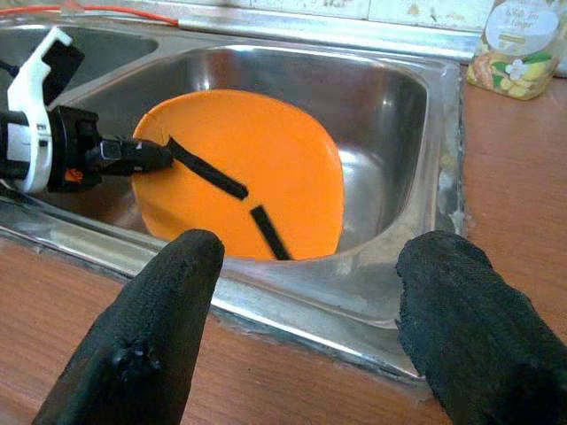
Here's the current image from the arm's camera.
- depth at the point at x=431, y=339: 8.1 cm
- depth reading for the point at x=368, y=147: 48.5 cm
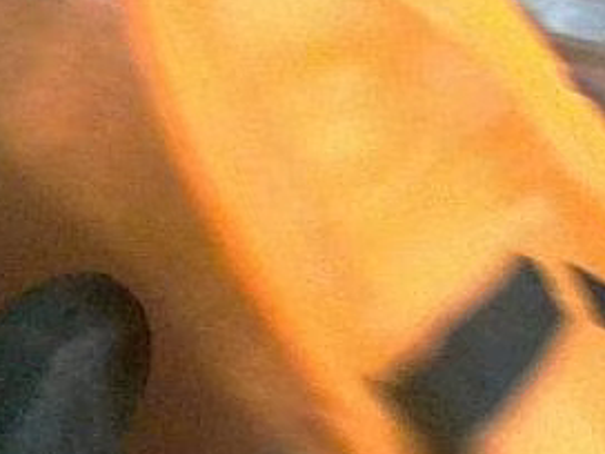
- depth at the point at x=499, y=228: 18.2 cm
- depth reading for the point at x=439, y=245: 16.5 cm
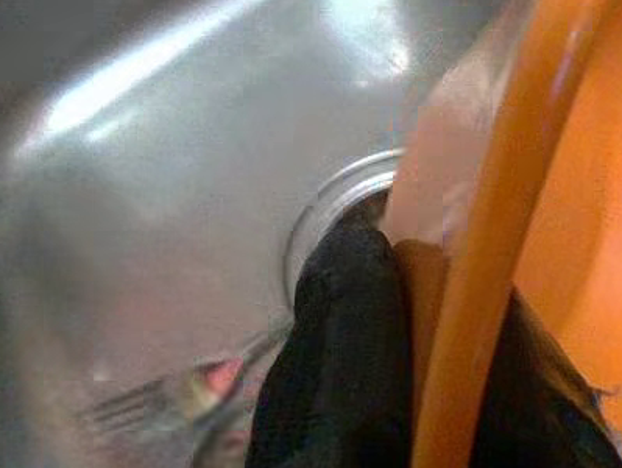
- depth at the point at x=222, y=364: 25.0 cm
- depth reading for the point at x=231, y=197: 28.8 cm
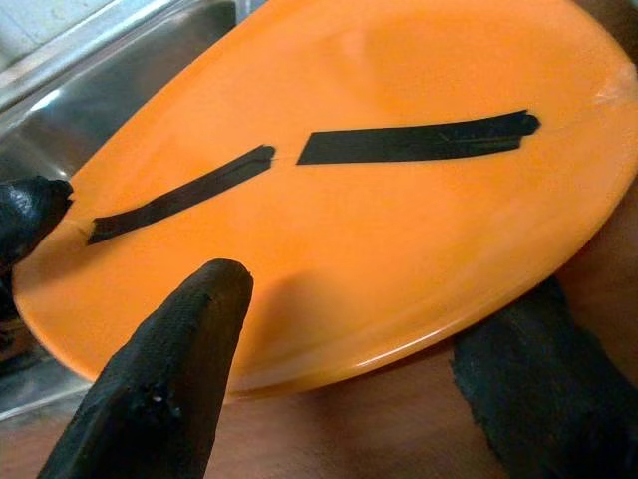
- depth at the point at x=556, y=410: 6.1 cm
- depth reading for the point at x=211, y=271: 9.0 cm
